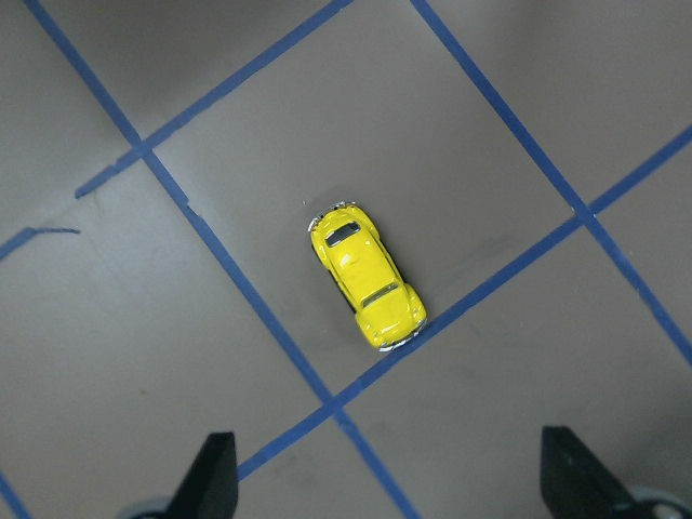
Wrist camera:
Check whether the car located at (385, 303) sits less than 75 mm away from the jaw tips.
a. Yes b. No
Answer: b
